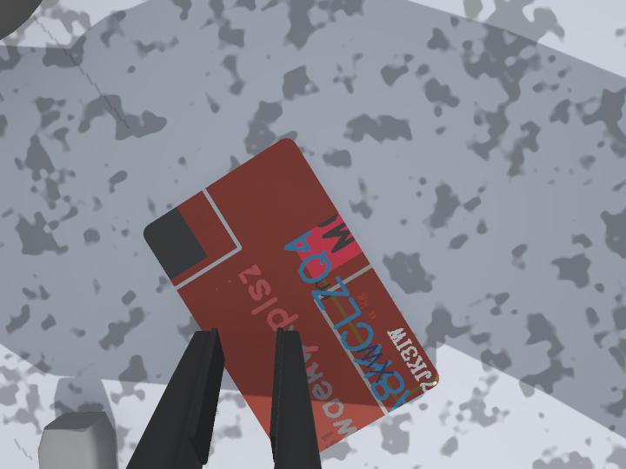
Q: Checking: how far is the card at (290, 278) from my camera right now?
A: Around 11.9 centimeters
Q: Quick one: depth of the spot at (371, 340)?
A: Around 11.8 centimeters
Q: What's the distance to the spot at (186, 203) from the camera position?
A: Around 12.0 centimeters
